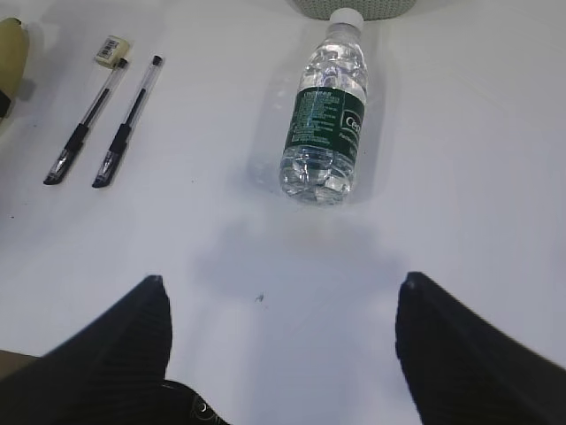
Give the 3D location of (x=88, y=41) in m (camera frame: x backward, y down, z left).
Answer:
(-0.482, -0.171, 0.216)

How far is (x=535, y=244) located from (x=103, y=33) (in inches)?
18.63

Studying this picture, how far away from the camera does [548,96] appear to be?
379 millimetres

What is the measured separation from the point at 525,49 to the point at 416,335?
0.385 meters

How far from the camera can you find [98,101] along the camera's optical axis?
447 millimetres

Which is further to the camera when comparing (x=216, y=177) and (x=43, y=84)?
(x=43, y=84)

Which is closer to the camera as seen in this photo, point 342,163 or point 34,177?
point 342,163

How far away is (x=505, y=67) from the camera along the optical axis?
394 mm

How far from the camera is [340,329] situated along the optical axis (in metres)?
0.343

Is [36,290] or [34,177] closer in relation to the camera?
[36,290]

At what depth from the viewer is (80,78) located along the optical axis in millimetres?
466

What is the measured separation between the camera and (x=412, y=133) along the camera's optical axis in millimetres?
388

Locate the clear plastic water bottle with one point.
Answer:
(327,124)

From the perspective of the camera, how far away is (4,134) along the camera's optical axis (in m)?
0.458

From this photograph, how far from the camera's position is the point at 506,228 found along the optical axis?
348 mm

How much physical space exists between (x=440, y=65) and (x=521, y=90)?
0.072 meters

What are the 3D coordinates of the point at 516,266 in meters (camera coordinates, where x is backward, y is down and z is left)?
(-0.338, 0.055, -0.179)

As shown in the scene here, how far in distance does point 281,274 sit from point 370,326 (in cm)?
8.2
